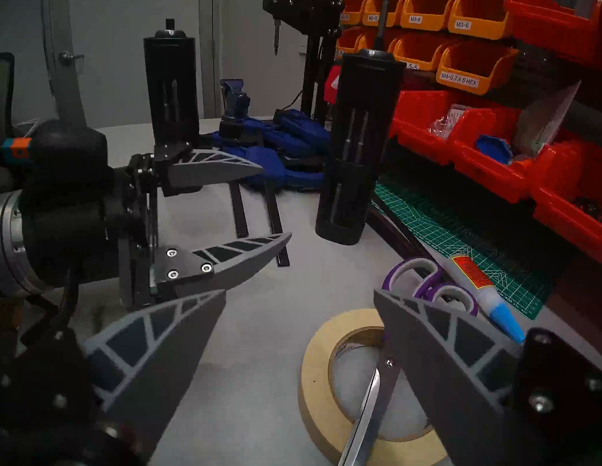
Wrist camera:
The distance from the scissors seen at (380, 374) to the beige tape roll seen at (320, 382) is four centimetres.
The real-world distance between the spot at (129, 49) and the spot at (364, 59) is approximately two hundred five centimetres.
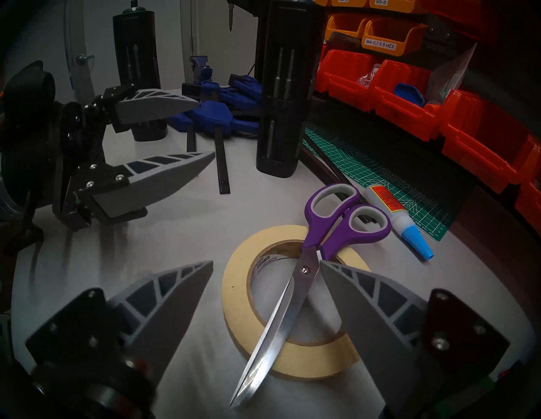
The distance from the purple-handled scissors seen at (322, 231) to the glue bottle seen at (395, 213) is eleven centimetres.
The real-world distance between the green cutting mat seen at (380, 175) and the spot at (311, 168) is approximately twelve centimetres.
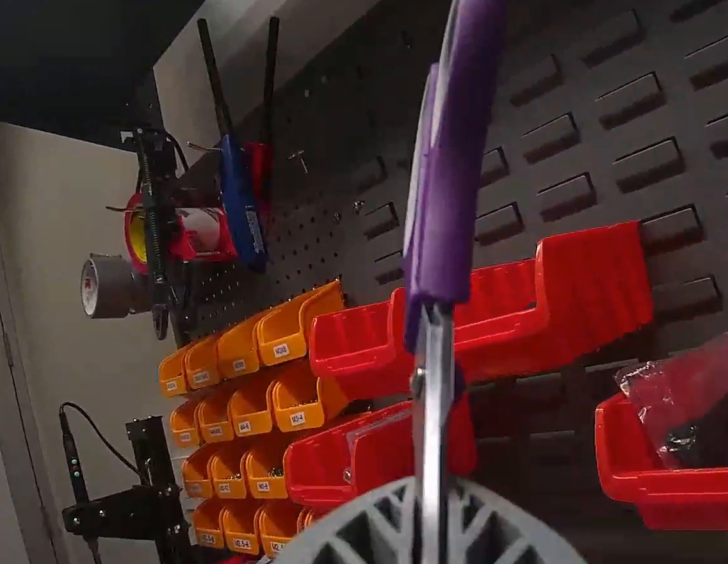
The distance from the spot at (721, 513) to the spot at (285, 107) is sixty-five centimetres.
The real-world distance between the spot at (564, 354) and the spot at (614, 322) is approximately seven centimetres.
